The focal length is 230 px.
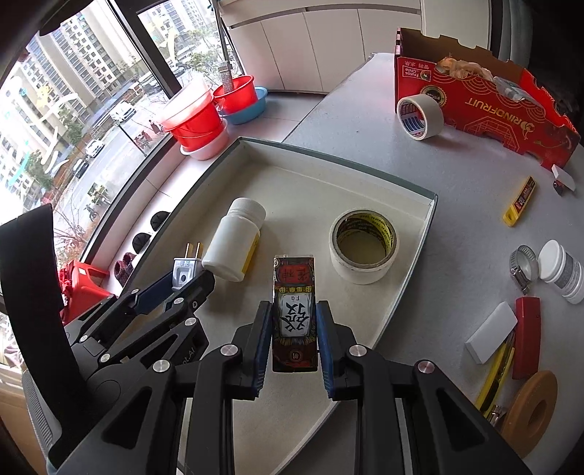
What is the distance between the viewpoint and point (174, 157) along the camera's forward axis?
1.21 m

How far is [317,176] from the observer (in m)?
0.21

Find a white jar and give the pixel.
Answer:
(560, 270)

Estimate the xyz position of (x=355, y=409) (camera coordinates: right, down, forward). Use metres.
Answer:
(0.043, 0.113, 0.127)

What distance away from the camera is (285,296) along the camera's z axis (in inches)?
4.74

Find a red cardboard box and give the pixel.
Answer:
(485,95)

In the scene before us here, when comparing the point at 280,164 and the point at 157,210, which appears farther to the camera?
the point at 157,210

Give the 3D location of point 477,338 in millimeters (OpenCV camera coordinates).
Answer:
(140, 68, 121)

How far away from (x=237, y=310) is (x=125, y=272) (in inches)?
39.69

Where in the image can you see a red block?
[527, 335]

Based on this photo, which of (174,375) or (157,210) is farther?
(157,210)

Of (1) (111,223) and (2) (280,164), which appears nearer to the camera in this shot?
(2) (280,164)

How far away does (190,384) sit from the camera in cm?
6.4

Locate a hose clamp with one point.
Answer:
(524, 264)

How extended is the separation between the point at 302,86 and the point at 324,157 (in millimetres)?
1338

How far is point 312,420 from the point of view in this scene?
12.6cm

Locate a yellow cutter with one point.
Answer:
(520,201)

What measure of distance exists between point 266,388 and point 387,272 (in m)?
0.12

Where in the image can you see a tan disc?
[533, 413]

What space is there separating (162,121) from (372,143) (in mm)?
1125

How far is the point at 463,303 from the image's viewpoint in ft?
0.45

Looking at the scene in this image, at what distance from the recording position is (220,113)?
117.8cm

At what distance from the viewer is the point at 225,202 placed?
0.744 ft
